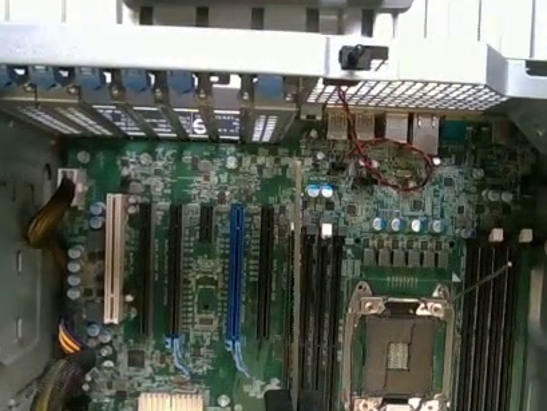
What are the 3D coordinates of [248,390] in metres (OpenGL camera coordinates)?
(-0.018, -0.127, -0.353)

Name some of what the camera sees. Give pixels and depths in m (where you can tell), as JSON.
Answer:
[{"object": "CPU socket", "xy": [399, 354], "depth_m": 0.364}, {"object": "ram", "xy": [296, 363]}, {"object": "motherboard", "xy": [225, 330], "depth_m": 0.355}]

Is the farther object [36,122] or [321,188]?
[321,188]

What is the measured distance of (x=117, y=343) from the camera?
349mm

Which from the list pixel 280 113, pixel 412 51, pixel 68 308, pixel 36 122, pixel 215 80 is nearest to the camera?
pixel 412 51

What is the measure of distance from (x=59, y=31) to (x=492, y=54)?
0.568 ft

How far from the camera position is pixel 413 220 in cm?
36.6

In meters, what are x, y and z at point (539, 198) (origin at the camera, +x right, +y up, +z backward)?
(0.179, 0.004, -0.363)

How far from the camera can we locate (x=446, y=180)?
0.37 m

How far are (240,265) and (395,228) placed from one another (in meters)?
0.11

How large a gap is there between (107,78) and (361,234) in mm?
200

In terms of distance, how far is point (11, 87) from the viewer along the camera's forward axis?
245mm

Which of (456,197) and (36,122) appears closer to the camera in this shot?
(36,122)

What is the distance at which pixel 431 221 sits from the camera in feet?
1.20

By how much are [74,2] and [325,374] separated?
0.32m

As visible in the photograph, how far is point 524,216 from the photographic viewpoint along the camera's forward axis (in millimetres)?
372

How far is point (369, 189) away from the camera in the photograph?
367 millimetres

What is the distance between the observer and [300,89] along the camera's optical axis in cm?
24.3
